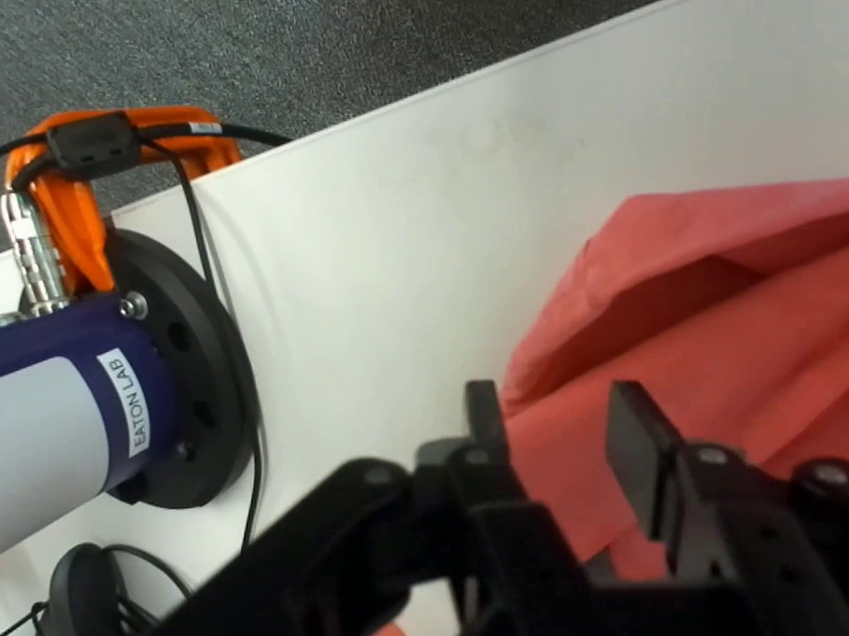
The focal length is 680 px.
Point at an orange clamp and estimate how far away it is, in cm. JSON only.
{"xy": [72, 220], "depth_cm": 33.9}
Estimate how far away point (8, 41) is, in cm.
142.1
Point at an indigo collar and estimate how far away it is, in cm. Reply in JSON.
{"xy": [102, 328], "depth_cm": 33.5}
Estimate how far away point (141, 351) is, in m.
0.34
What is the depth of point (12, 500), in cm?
29.4
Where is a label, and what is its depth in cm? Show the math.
Pixel: (127, 401)
Edge pixels: (112, 349), (144, 450)
Size in the image = sqrt((144 - 112)^2 + (450 - 349)^2) = 106 px
Actual size ≈ 5.3 cm
Depth = focal length * actual size / size in the image = 680 * 5.3 / 106 = 34.0 cm
